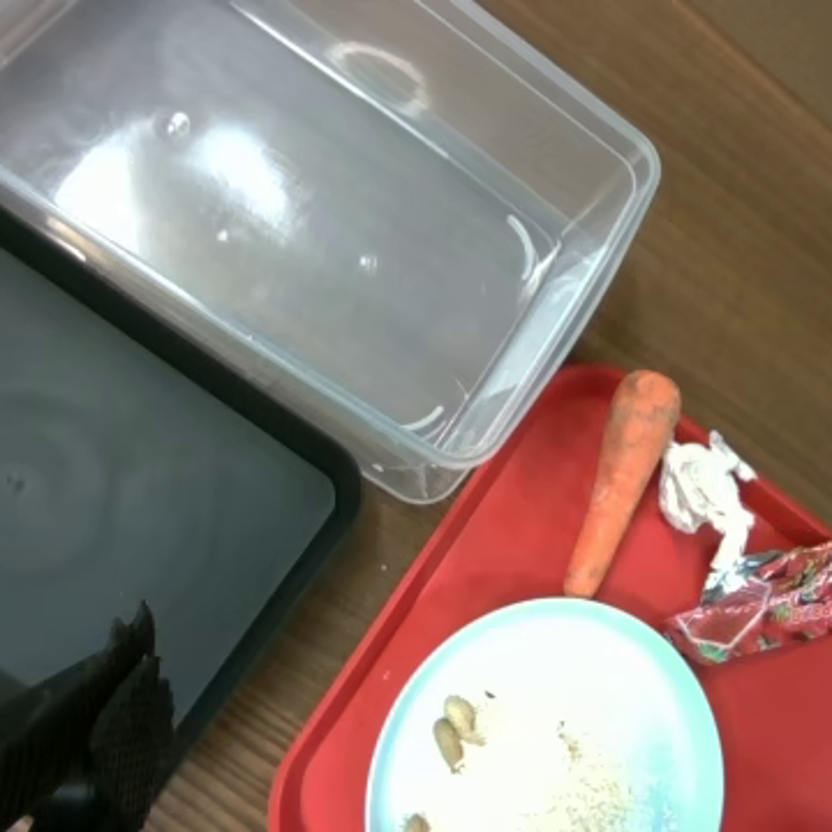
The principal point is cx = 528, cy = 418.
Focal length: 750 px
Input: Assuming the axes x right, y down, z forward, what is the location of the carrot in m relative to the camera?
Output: (0.062, -0.009, 0.392)
